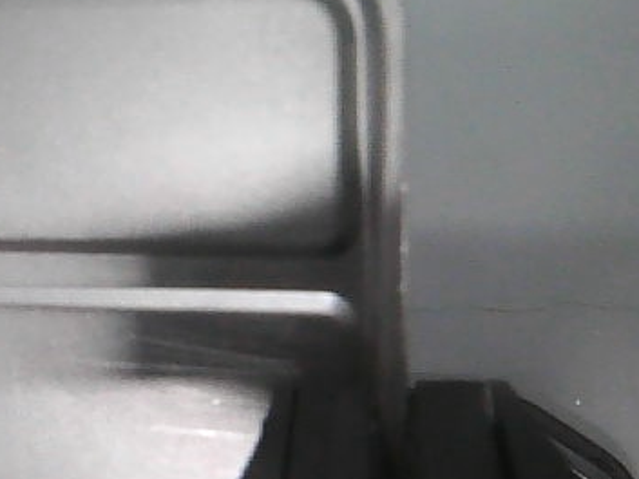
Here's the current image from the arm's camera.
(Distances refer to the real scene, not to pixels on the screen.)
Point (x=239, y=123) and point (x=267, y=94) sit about 0.5cm from each other.
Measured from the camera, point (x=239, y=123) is 11.5cm away.
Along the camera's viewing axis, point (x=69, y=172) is 12.0cm out.
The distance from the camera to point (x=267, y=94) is 11.4cm.
